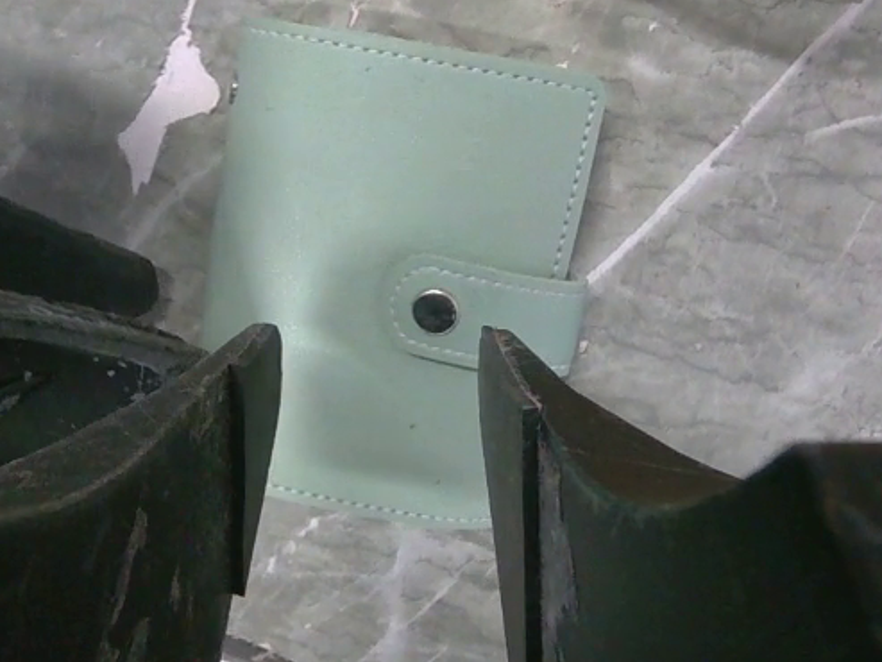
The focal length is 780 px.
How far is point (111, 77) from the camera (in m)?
0.182
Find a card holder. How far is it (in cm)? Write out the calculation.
Position in the image: (412, 145)
Edges: (362, 513), (430, 47)
Span in the image = √((430 − 362)² + (513 − 47)²) = 471 px
Actual span ≈ 10.4 cm
Depth = focal length × actual span ÷ span in the image = 780 × 10.4 ÷ 471 = 17.2 cm
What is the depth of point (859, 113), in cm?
16.3
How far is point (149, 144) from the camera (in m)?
0.183
